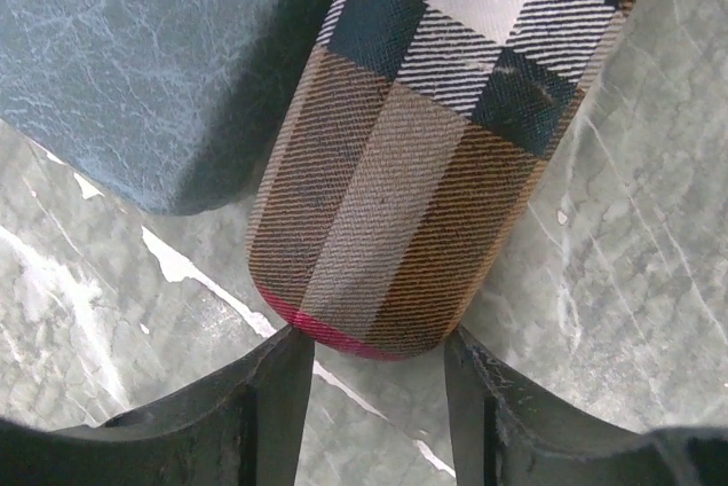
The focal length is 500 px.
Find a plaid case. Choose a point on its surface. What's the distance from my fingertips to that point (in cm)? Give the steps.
Where the fingertips would meet: pixel (376, 331), depth ≈ 14.9 cm
Plaid case: pixel (446, 80), depth ≈ 10.4 cm
Ahead = object depth - fingertip depth = 10.4 - 14.9 = -4.5 cm
Right of the fingertips ≈ 1.7 cm
Down from the fingertips ≈ -5.8 cm
Total distance = sqrt(ahead^2 + right^2 + down^2) = sqrt((-4.5)^2 + 1.7^2 + (-5.8)^2) = 7.5 cm
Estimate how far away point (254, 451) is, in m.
0.090
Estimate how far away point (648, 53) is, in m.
0.132
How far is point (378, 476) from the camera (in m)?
0.165
